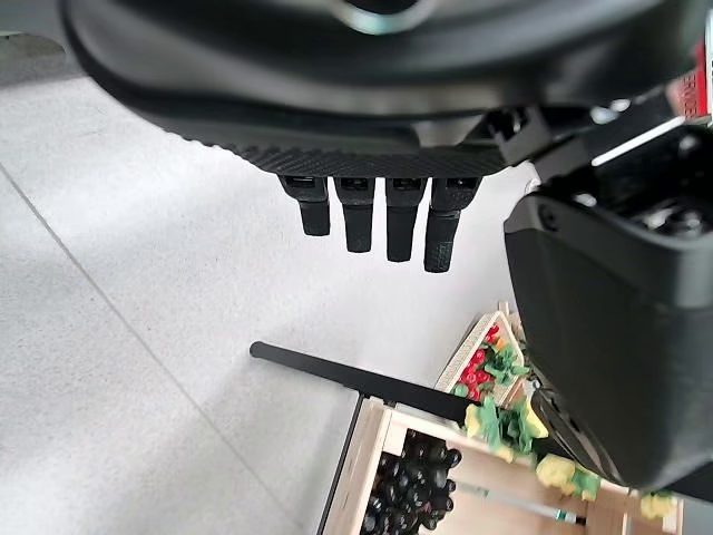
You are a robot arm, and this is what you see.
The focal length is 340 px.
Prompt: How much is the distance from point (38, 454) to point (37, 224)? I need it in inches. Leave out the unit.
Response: 12.1

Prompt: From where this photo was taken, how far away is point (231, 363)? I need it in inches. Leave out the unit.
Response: 24.9

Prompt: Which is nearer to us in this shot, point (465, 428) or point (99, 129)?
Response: point (465, 428)

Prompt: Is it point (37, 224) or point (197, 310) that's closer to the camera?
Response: point (37, 224)

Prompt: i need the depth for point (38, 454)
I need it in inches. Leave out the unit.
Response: 17.6

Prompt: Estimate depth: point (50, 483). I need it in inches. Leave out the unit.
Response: 17.9

